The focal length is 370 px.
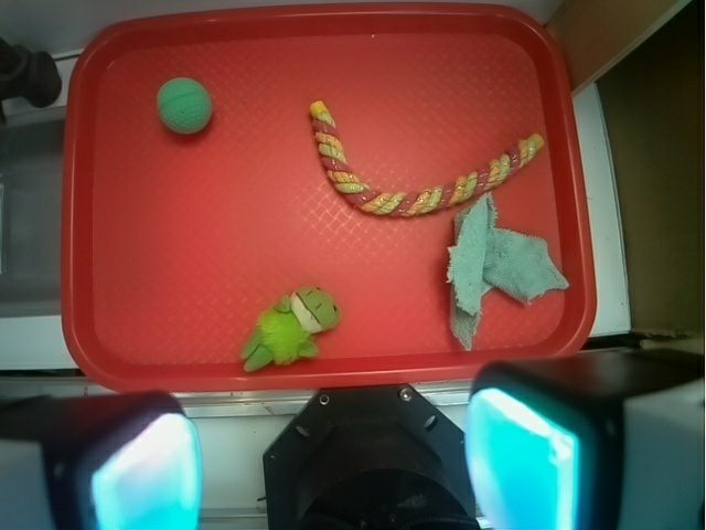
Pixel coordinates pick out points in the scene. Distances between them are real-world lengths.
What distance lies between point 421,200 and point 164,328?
23.9 cm

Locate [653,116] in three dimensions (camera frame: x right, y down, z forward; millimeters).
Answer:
(270, -131, 279)

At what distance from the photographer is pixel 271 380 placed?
28.0 centimetres

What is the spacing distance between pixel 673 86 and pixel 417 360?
30.0 centimetres

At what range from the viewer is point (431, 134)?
314 mm

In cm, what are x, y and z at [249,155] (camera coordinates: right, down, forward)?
(-7.3, -9.9, 31.0)

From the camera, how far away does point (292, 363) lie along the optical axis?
0.292 metres

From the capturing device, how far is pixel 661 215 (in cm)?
28.6

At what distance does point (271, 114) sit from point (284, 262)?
0.425 feet

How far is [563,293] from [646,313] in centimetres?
8.7

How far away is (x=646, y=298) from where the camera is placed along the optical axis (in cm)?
30.8

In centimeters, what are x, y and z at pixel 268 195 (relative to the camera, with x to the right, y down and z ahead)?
(-5.6, -6.3, 30.7)

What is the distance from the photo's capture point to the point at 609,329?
12.71 inches

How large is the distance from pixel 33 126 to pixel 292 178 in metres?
0.261

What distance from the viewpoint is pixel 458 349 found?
302 millimetres

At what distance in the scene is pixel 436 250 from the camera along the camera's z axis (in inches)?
12.10

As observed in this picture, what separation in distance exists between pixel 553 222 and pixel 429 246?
4.57 inches

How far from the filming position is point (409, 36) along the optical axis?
32.1cm
